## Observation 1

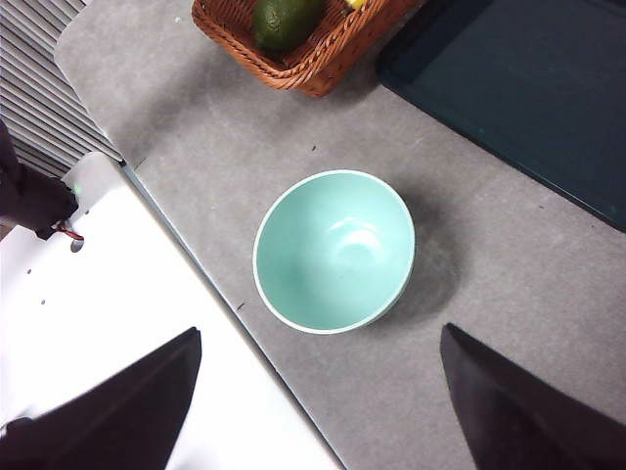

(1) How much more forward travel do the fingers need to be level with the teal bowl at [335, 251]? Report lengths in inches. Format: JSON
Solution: {"estimate_in": 9.0}
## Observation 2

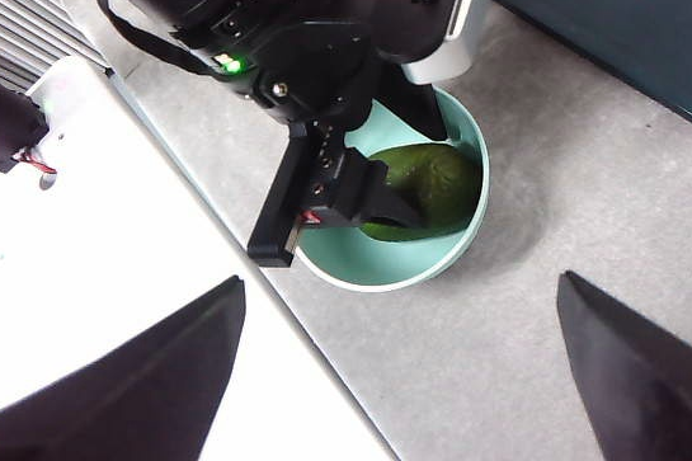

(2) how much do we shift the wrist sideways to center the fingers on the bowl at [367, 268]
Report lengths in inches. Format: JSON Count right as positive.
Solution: {"right_in": -0.8}
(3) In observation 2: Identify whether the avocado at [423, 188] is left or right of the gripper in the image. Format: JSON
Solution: {"estimate": "right"}
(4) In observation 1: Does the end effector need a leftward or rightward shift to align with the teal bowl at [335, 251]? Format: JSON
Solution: {"estimate": "right"}
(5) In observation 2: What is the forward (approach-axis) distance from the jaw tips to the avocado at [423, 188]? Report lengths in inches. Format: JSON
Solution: {"estimate_in": 6.6}
